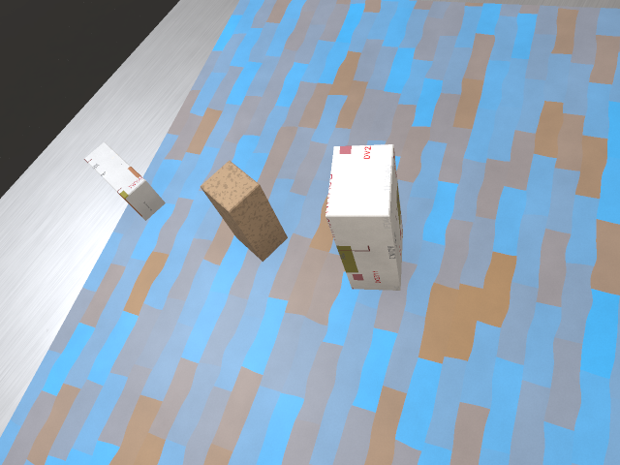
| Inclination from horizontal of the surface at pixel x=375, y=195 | 0° |
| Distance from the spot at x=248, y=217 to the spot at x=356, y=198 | 10.1cm |
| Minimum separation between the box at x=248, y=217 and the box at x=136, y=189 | 8.4cm |
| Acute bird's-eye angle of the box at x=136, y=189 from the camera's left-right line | 45° |
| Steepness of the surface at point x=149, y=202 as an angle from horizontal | 90° |
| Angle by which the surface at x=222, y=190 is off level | 0° |
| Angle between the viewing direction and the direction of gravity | 31° |
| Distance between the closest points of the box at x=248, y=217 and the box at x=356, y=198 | 5.7cm |
